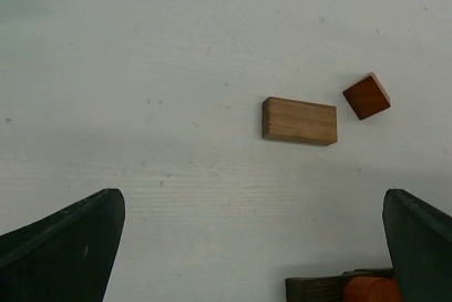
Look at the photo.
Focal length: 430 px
Question: Would the claim 'the reddish-brown wedge block @ x=368, y=99 sits to the left of the light brown rectangular wood block @ x=291, y=121 from the camera's view' be accurate?
Answer: no

Question: If one arm comes in from the left edge of the photo and another from the right, which arm is farther from the reddish-brown wedge block @ x=368, y=99, right or left?
Answer: left

